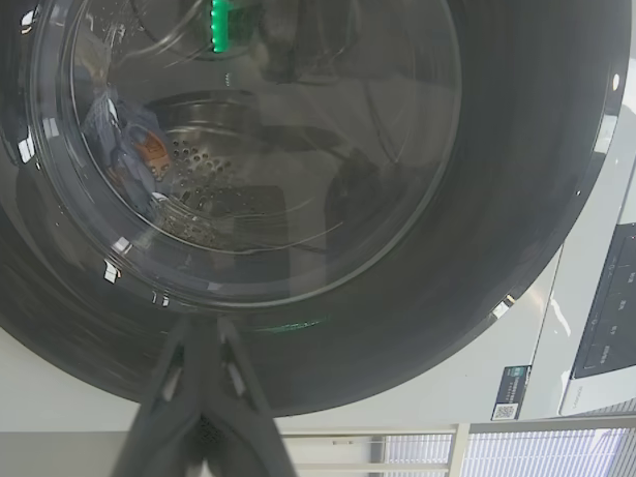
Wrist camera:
Depth of the surface at <511, 338> from the viewer?
Answer:
Its depth is about 46.7 cm.
Guess how far the surface at <304, 310> is from the lens.
Answer:
Its depth is about 41.3 cm.
the depth at the surface at <454, 170>?
Answer:
The depth is 38.1 cm.
I want to know how far the surface at <478, 189> is from the surface at <454, 170>.
Answer:
Just about 2.1 cm.
How far off is the surface at <486, 153> from whoever took this picture?
Answer:
Its depth is about 37.0 cm.
